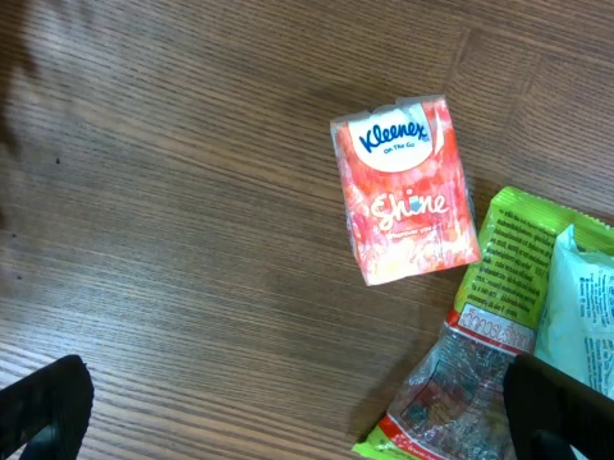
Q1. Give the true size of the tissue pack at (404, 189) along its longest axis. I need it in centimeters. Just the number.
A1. 7.4

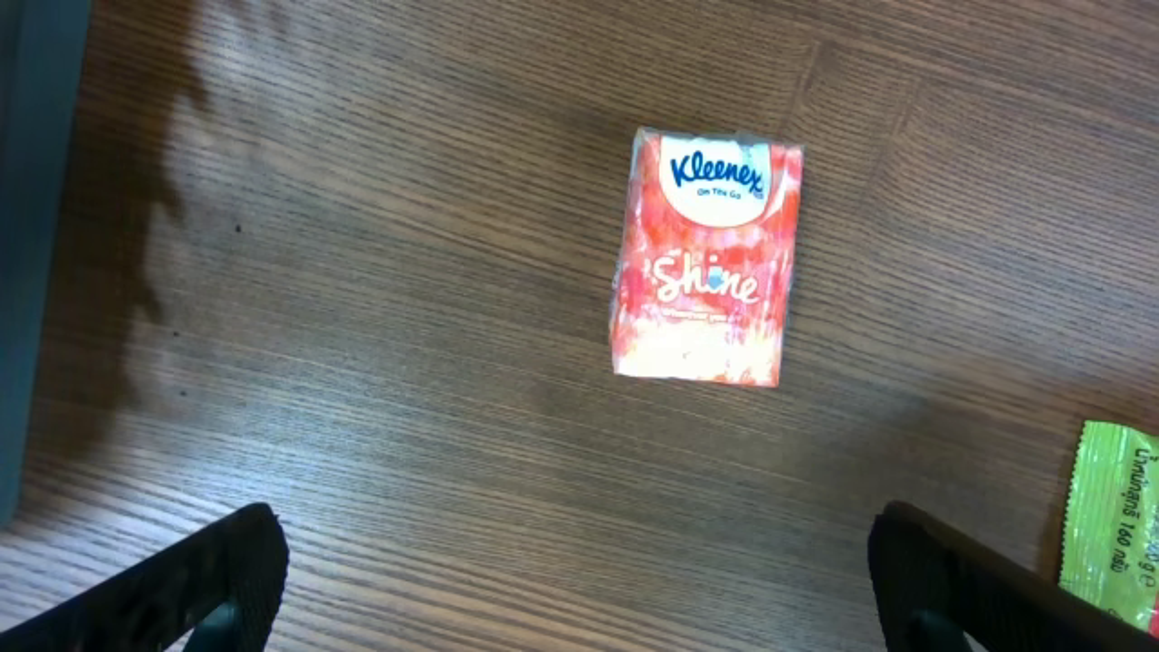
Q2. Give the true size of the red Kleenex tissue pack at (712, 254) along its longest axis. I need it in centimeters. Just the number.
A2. 7.3

